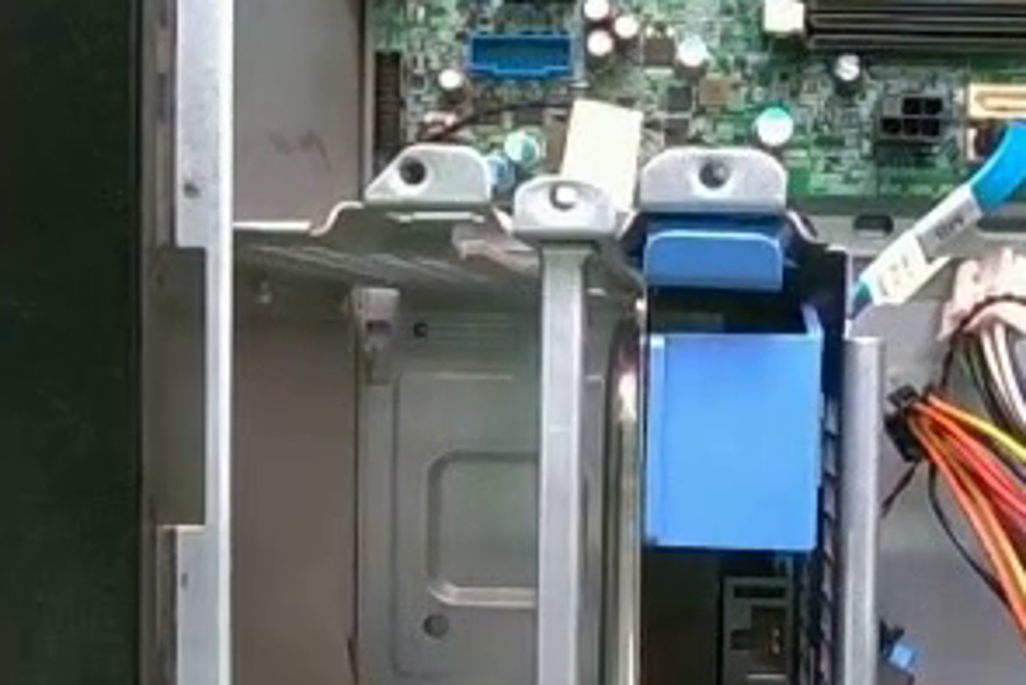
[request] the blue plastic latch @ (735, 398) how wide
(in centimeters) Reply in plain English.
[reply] From the image, the width of the blue plastic latch @ (735, 398) is estimated at 2.1 cm.
